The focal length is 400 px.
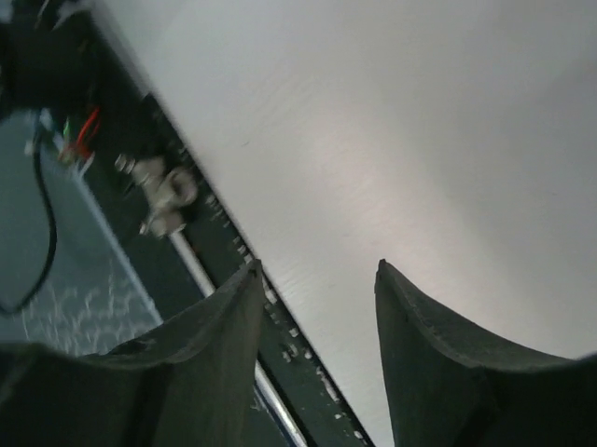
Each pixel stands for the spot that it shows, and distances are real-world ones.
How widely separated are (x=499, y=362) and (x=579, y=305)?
0.163m

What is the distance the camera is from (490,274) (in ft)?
0.671

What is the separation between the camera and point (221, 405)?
87 mm

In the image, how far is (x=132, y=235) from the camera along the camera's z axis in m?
0.347

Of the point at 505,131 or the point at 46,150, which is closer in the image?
the point at 505,131

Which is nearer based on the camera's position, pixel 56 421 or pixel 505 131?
pixel 56 421

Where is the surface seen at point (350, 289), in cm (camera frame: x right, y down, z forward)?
(3.3, 4.1, 25.1)

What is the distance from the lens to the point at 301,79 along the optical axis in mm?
240

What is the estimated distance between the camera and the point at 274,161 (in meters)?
0.262

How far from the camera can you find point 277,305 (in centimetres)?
28.5

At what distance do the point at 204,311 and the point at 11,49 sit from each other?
0.272 meters

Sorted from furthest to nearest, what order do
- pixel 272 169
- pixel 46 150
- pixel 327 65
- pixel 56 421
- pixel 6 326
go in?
1. pixel 6 326
2. pixel 46 150
3. pixel 272 169
4. pixel 327 65
5. pixel 56 421

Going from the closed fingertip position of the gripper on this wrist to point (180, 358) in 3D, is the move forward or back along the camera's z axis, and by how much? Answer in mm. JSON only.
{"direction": "back", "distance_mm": 81}

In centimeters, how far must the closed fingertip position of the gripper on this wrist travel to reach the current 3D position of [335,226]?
10.1

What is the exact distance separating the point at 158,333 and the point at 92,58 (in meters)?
0.305

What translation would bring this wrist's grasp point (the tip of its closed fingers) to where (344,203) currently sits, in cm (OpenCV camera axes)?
(2.0, -2.9, 9.2)

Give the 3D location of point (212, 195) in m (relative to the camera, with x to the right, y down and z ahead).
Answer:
(-0.062, -0.021, 0.297)

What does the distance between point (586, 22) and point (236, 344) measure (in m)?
0.191

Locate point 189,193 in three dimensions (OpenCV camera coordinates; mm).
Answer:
(-77, -22, 294)

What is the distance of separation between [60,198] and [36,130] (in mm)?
67

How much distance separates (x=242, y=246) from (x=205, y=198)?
4.5cm

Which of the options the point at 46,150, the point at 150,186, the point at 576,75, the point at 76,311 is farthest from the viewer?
the point at 76,311

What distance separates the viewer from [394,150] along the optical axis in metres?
0.219

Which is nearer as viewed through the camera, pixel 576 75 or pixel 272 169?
pixel 576 75

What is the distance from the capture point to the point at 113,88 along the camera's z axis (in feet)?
1.045

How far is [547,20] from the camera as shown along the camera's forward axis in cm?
17.0

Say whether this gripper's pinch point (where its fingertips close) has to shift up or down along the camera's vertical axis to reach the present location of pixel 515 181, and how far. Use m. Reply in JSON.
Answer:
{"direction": "up", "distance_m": 0.038}
